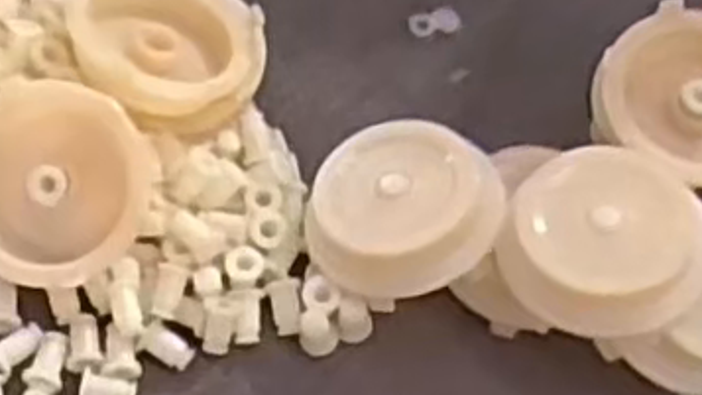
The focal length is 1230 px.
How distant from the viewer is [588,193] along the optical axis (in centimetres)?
34.0

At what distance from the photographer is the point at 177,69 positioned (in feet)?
1.247

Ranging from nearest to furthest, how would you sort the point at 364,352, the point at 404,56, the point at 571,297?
the point at 571,297 < the point at 364,352 < the point at 404,56

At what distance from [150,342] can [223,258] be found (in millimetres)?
32

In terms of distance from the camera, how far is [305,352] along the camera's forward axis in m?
0.363

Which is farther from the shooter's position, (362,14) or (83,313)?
(362,14)

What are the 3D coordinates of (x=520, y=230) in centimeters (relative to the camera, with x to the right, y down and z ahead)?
(4.7, 0.9, 34.0)

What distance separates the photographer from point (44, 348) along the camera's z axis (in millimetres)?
354

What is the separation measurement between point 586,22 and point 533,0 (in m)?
0.020

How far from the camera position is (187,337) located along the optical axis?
0.357 metres

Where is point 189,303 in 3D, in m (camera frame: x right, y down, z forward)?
(-0.047, 0.031, 0.357)

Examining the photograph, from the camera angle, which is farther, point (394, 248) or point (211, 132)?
point (211, 132)

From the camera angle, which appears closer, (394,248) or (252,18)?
(394,248)

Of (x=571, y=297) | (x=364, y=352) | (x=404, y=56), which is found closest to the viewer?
(x=571, y=297)

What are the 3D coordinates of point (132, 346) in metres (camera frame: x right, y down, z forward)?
(-0.063, 0.043, 0.353)

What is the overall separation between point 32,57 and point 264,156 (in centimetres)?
7.8

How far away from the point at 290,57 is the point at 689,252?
14.8 cm

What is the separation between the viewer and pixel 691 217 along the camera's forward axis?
341 millimetres

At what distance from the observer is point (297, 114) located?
397mm

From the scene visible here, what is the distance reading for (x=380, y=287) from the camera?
34.9 centimetres

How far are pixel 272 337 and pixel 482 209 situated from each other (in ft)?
0.239

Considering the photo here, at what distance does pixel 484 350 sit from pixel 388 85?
9.6 cm

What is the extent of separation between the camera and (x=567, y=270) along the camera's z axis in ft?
1.086
